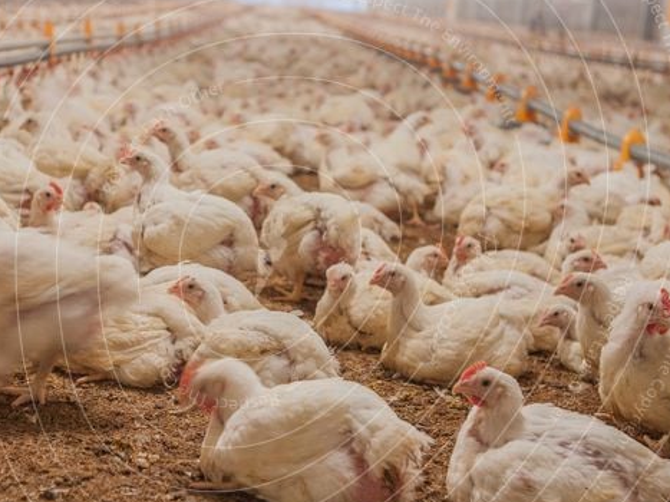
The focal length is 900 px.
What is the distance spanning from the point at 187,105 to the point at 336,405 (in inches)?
224

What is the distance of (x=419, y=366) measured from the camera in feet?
11.1

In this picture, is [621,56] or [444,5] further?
[444,5]

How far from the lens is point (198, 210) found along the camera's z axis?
13.2ft

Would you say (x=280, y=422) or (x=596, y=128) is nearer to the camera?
(x=280, y=422)

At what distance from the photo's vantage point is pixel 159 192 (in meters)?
4.32

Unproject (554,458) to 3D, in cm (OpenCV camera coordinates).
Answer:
(59, 56, 246)

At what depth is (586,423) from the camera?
2.58 m

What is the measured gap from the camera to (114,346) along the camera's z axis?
312cm

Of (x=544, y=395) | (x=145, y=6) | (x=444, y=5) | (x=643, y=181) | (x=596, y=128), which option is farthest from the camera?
(x=444, y=5)

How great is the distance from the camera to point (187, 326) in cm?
319

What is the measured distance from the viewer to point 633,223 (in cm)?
491

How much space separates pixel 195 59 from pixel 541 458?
11.1 m

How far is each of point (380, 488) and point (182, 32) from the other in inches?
575

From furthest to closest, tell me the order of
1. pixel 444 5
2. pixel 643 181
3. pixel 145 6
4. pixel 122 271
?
pixel 444 5 > pixel 145 6 > pixel 643 181 > pixel 122 271

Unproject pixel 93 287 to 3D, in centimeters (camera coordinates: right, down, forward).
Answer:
(-73, 11, 270)

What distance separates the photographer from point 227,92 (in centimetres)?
972

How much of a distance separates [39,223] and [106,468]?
1.38 m

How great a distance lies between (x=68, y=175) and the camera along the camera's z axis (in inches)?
190

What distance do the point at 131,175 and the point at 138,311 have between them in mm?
1614

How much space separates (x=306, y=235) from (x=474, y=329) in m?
1.11

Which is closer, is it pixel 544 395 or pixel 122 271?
pixel 122 271

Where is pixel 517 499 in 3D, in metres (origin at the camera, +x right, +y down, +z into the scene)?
(0.49, 0.67, 2.43)
